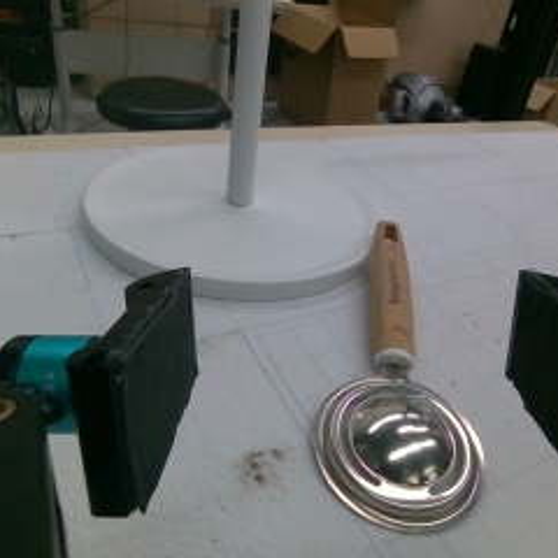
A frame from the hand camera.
Query: Before I do anything, I need to know how wide the handle at (389, 259) is. [cm] Just the number.
Result: 2.1
Query: Compute the depth of the handle at (389, 259) in camera coordinates. [cm] Just the number.
Result: 30.7
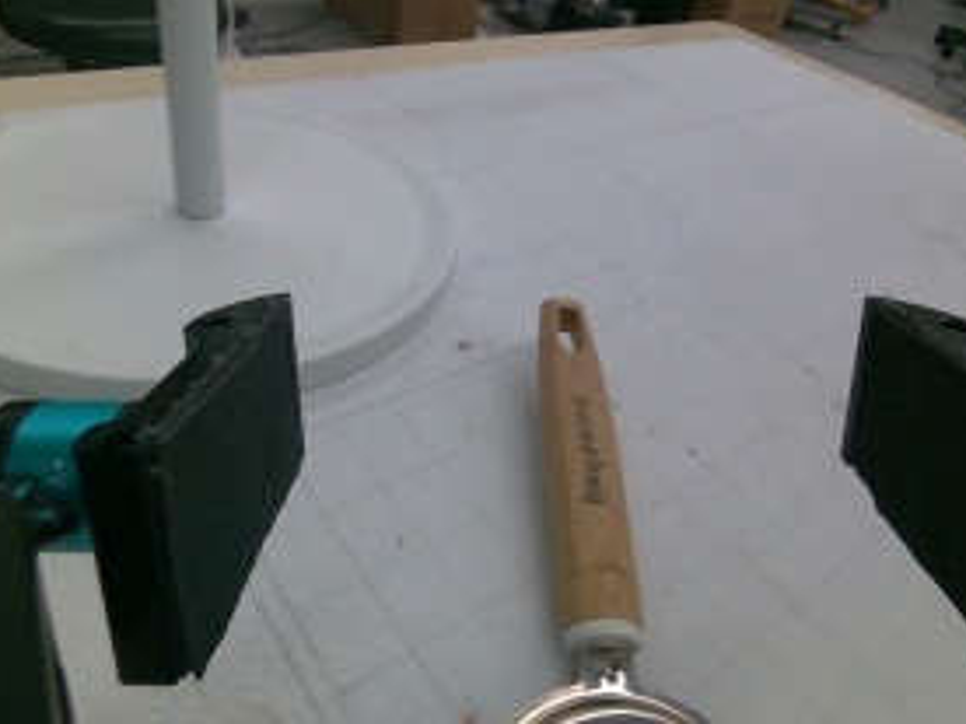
Query: Compute the depth of the handle at (596, 582) in camera coordinates. [cm] Just the number.
Result: 19.1
